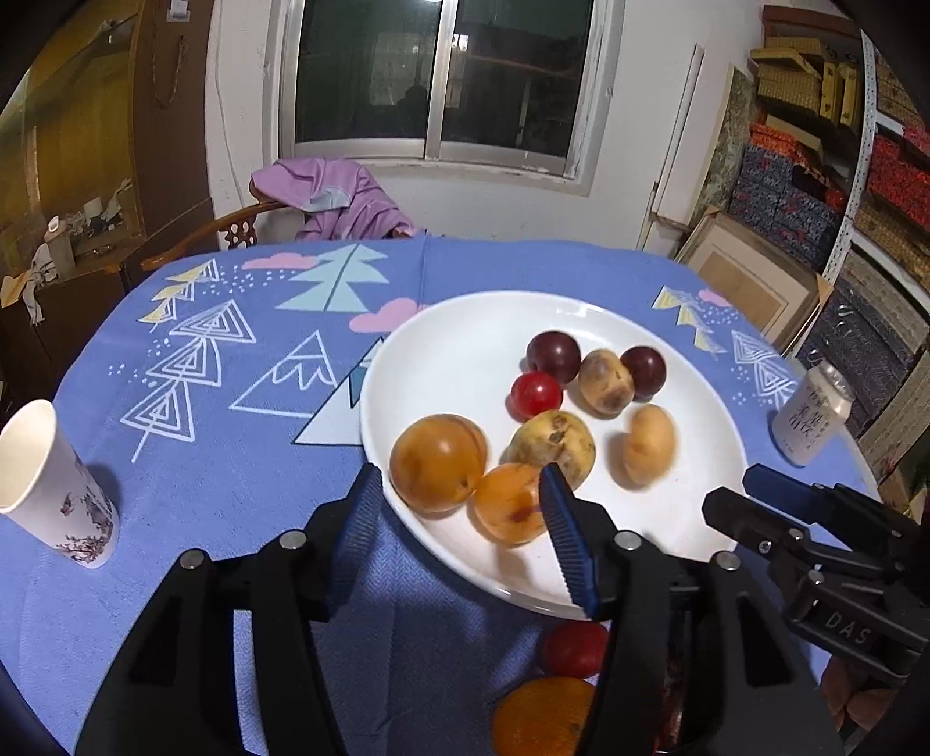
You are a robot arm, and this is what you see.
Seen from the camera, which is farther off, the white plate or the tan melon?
white plate
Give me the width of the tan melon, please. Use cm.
3.9
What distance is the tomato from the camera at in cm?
11.0
